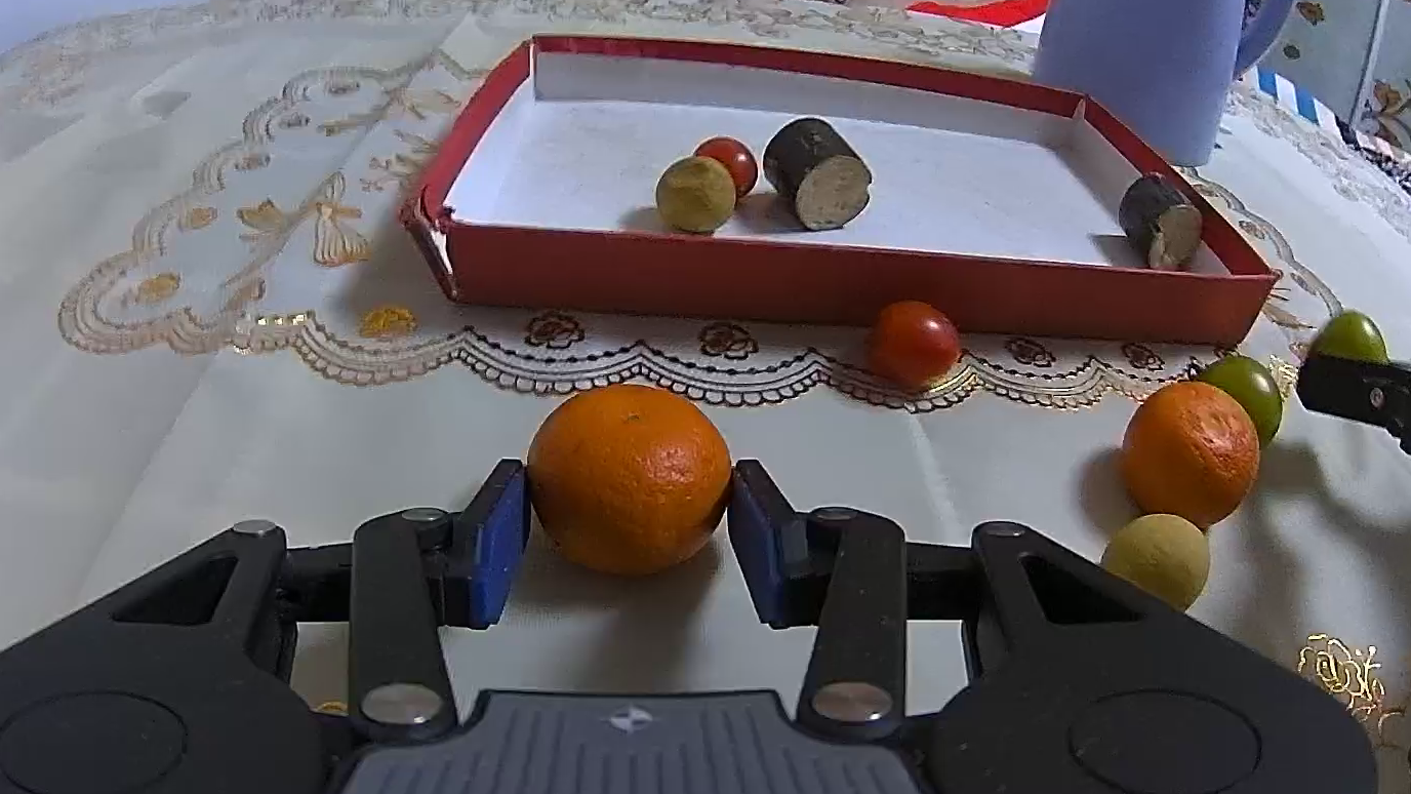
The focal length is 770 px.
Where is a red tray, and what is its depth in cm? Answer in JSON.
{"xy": [997, 192], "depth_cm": 33.3}
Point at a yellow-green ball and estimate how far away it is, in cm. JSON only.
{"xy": [1162, 553], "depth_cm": 14.1}
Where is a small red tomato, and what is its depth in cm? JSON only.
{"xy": [918, 340], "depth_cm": 21.1}
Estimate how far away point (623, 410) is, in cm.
14.7
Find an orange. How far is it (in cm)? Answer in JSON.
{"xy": [627, 465], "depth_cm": 13.9}
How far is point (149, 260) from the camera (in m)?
0.258
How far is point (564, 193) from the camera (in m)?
0.309
